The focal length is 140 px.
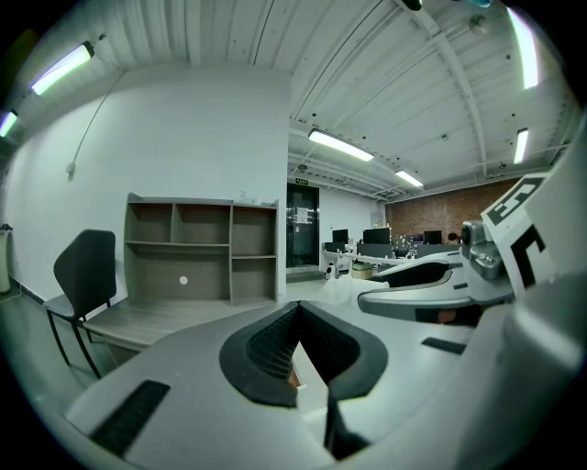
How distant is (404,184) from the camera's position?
3500mm

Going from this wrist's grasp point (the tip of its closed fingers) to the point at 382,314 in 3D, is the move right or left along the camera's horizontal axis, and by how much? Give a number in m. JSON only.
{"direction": "right", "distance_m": 0.068}

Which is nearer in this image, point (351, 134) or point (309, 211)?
point (351, 134)

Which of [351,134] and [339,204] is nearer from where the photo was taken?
[351,134]

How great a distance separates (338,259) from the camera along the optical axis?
389.0 centimetres

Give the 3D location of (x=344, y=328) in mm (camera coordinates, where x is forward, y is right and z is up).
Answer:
(61, 26, -49)

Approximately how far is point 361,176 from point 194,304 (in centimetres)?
399.7

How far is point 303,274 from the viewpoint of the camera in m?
3.61

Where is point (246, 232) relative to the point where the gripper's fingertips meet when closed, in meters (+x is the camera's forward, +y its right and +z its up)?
(0.718, -0.305, 0.061)

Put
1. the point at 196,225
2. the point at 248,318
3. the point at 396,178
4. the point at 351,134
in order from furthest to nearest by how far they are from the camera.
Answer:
the point at 396,178
the point at 351,134
the point at 196,225
the point at 248,318

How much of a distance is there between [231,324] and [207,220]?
2.770ft

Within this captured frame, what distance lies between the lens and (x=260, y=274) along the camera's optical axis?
2.795 feet

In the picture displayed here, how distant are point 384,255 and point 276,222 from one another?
2.16 meters

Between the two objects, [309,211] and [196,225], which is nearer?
[196,225]

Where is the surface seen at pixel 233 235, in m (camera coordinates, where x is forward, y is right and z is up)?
(0.799, -0.370, -0.010)

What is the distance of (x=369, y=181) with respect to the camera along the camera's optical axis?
348.7cm

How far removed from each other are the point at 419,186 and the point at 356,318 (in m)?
5.31

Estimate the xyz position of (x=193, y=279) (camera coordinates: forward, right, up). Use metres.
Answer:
(0.700, -0.607, -0.274)

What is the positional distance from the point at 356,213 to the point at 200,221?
14.612 feet

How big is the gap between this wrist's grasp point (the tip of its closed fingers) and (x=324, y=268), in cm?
391.1

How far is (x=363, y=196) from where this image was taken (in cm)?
444.2

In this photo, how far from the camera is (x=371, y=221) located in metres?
4.50

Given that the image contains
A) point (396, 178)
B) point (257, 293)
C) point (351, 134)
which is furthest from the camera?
point (396, 178)

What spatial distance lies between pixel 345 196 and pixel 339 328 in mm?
4610

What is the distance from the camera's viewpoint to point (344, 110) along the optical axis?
1.51 m

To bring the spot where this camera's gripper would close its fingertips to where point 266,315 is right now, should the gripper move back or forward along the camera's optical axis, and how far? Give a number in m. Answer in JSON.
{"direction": "back", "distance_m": 0.031}

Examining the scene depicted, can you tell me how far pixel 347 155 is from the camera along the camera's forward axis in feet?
8.52
